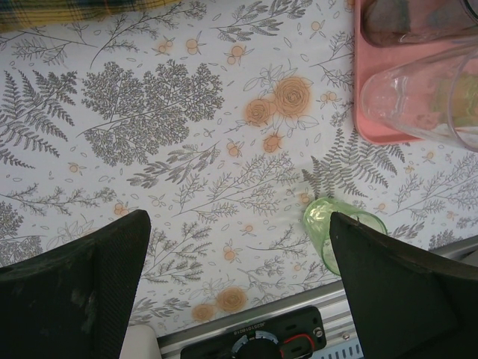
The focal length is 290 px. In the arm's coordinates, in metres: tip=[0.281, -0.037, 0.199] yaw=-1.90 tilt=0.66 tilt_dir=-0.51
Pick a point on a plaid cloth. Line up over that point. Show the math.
Plaid cloth: pixel (19, 14)
Going straight down, the gripper lands at: (216, 159)
Offset right in the image ≈ -0.170 m
Offset up in the image ≈ 0.134 m
Image right, in the arm's axes = (cos(yaw), sin(yaw)) = (cos(-1.90), sin(-1.90)) = (-0.323, -0.946)
Image up, in the arm's axes = (-sin(yaw), cos(yaw)) = (0.946, -0.323)
Move = offset right × image right + offset up × image up = -0.170 × (-0.323, -0.946) + 0.134 × (0.946, -0.323) = (0.182, 0.118) m
Target = tip + move = (0.281, -0.037) + (0.182, 0.118) = (0.463, 0.081) m
Distance to move = √(0.182² + 0.118²) = 0.217 m
Lined up before moving (within 0.02 m)? 0.217 ≥ 0.02, so no
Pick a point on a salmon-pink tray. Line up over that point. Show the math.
Salmon-pink tray: pixel (372, 60)
Going straight down, the gripper lands at: (216, 159)
Offset right in the image ≈ 0.177 m
Offset up in the image ≈ 0.110 m
Image right, in the arm's axes = (cos(yaw), sin(yaw)) = (cos(-1.90), sin(-1.90)) = (-0.323, -0.946)
Image up, in the arm's axes = (-sin(yaw), cos(yaw)) = (0.946, -0.323)
Move = offset right × image right + offset up × image up = 0.177 × (-0.323, -0.946) + 0.110 × (0.946, -0.323) = (0.047, -0.203) m
Target = tip + move = (0.281, -0.037) + (0.047, -0.203) = (0.328, -0.240) m
Distance to move = √(0.047² + (-0.203)²) = 0.208 m
Lined up before moving (within 0.02 m)? 0.208 ≥ 0.02, so no
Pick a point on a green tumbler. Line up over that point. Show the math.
Green tumbler: pixel (317, 213)
Going straight down, the gripper lands at: (216, 159)
Offset right in the image ≈ 0.112 m
Offset up in the image ≈ -0.060 m
Image right, in the arm's axes = (cos(yaw), sin(yaw)) = (cos(-1.90), sin(-1.90)) = (-0.323, -0.946)
Image up, in the arm's axes = (-sin(yaw), cos(yaw)) = (0.946, -0.323)
Move = offset right × image right + offset up × image up = 0.112 × (-0.323, -0.946) + (-0.060) × (0.946, -0.323) = (-0.093, -0.087) m
Target = tip + move = (0.281, -0.037) + (-0.093, -0.087) = (0.188, -0.124) m
Distance to move = √((-0.093)² + (-0.087)²) = 0.127 m
Lined up before moving (within 0.02 m)? 0.127 ≥ 0.02, so no
